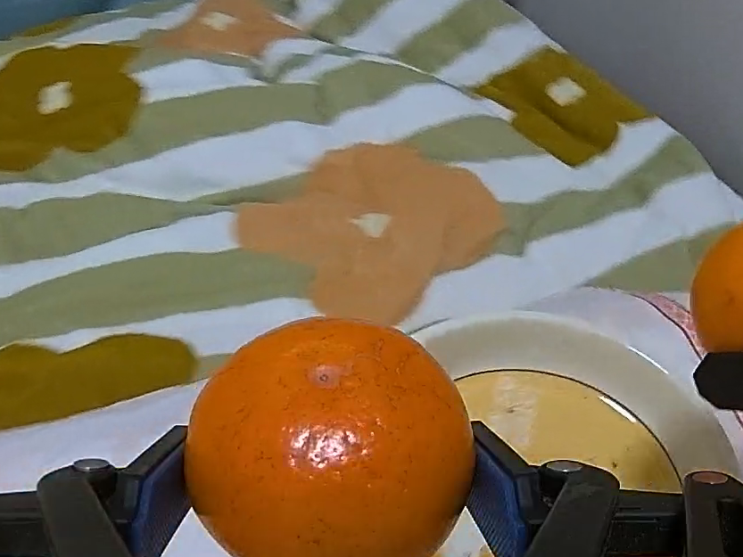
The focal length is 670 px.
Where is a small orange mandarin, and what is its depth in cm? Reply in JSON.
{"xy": [327, 442], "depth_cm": 11.7}
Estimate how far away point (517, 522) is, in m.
0.106
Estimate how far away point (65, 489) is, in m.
0.098
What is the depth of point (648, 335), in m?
0.363
